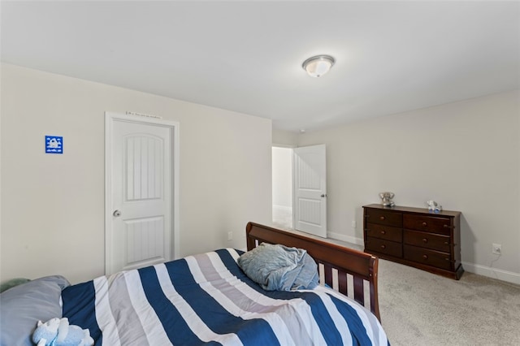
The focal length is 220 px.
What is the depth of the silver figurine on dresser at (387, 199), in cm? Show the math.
Endpoints: (379, 195), (395, 195)
True span: about 26.0 cm
Apparent span = 395 - 379 = 16 px
Depth = focal length * true span / apparent span = 220 * 26.0 / 16 = 357.5 cm
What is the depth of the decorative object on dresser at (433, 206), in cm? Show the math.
Endpoints: (427, 206), (441, 206)
True span: about 20.3 cm
Apparent span = 441 - 427 = 14 px
Depth = focal length * true span / apparent span = 220 * 20.3 / 14 = 319.0 cm
